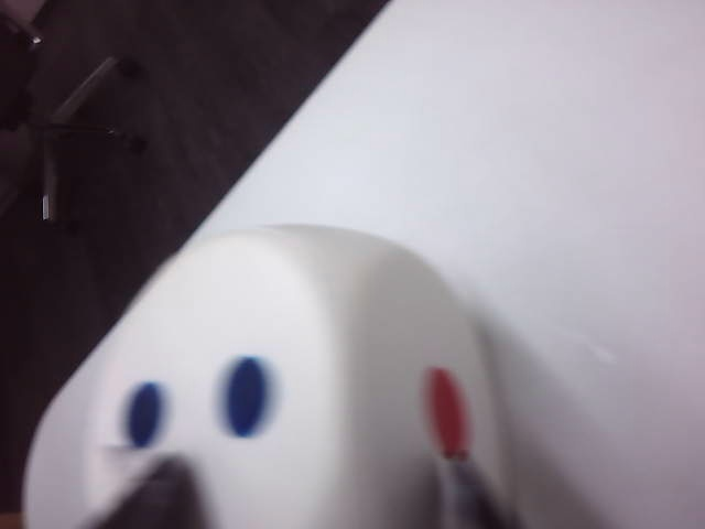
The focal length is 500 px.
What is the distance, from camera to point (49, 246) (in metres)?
1.968

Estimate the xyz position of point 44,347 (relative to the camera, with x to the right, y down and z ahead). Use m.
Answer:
(-1.096, 0.296, 1.755)

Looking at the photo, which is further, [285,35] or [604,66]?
[285,35]

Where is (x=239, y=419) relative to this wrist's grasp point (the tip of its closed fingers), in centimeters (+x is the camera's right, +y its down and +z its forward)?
(-1.4, -0.7, 0.3)

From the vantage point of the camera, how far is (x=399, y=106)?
8.46 inches

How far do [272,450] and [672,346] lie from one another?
0.108 meters

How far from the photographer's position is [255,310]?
106 millimetres

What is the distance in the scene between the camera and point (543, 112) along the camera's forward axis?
0.577 ft

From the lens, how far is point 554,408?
5.71 inches

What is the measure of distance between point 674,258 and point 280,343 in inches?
4.42

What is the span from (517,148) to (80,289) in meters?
1.858

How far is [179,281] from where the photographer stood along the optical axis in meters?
0.123

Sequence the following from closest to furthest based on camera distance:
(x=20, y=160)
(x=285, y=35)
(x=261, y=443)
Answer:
(x=261, y=443) → (x=285, y=35) → (x=20, y=160)

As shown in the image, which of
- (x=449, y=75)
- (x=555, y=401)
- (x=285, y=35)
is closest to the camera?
(x=555, y=401)

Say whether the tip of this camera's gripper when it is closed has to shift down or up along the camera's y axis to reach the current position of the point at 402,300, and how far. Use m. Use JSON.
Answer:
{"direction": "up", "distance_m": 0.028}

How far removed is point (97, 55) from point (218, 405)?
2.645 metres

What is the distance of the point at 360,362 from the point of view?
9.7 centimetres

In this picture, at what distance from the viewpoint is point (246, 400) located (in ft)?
0.325

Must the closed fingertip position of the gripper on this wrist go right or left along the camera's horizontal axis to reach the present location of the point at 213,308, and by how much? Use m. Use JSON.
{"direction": "left", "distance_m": 0.024}

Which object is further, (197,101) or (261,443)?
(197,101)

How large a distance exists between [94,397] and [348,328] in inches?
9.10

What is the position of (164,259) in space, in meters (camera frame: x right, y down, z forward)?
(-0.583, -0.010, 1.508)

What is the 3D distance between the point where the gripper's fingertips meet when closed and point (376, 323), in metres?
0.029

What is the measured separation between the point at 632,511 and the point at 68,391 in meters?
0.285

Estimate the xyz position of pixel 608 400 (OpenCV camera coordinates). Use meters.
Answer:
(0.068, 0.038, 0.138)

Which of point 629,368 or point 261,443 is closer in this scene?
point 261,443

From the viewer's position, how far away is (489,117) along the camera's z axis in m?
0.188
